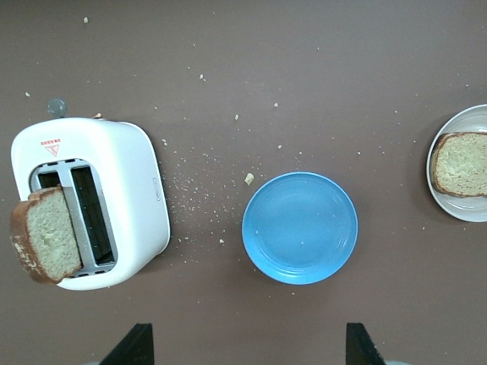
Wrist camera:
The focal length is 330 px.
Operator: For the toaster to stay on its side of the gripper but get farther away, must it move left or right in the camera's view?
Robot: left
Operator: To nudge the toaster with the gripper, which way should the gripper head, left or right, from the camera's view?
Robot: left
